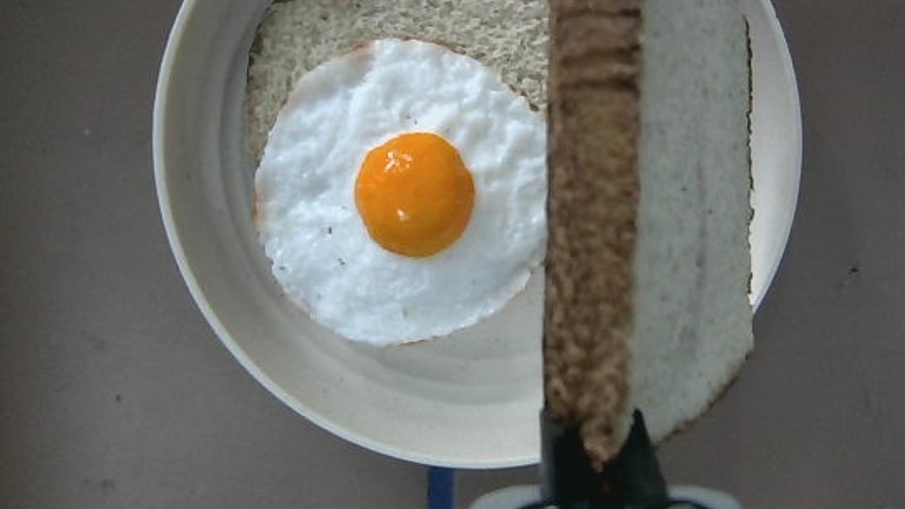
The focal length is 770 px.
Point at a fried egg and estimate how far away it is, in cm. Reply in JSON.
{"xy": [400, 178], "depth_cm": 22.2}
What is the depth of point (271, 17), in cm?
22.8
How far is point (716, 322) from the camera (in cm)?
15.1
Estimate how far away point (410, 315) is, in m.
0.233
